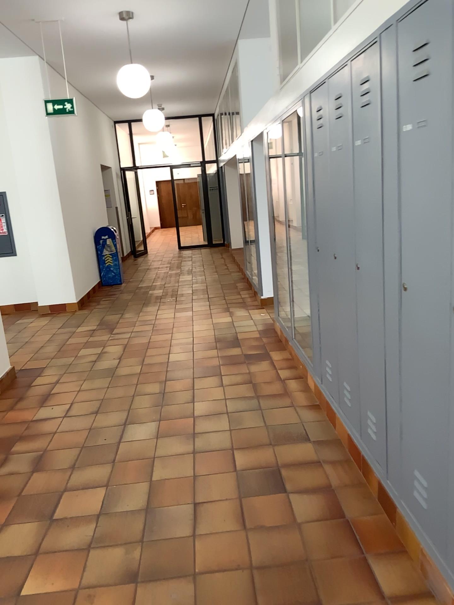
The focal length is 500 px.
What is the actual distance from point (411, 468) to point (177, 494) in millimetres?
1267

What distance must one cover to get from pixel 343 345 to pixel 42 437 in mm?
2153

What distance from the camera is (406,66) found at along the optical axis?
1.81m

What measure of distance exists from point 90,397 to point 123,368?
0.63 meters

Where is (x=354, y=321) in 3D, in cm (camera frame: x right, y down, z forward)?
(69, 14, 270)

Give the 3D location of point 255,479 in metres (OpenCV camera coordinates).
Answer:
(0.16, 1.03, 2.81)

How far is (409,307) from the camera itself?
6.52 ft

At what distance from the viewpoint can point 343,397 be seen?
10.2ft

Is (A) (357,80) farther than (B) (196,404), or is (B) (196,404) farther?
(B) (196,404)

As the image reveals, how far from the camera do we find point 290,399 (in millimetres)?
3828

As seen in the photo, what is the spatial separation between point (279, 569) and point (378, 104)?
6.60 ft

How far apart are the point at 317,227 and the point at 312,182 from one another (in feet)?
1.02

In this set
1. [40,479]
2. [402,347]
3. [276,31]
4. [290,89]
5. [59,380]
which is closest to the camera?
[402,347]

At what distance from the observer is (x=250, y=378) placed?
4305 mm

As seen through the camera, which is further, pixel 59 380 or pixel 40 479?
pixel 59 380

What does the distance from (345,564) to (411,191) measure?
1.57 metres

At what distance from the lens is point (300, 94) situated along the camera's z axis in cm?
338

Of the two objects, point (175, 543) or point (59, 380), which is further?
point (59, 380)

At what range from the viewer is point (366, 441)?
2699mm

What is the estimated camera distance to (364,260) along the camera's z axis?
245cm

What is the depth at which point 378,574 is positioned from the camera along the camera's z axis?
2072 mm

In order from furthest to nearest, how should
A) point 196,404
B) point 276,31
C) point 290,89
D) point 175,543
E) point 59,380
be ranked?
1. point 59,380
2. point 276,31
3. point 196,404
4. point 290,89
5. point 175,543

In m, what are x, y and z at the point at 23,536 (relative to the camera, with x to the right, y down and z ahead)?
(-1.00, 1.19, 2.49)
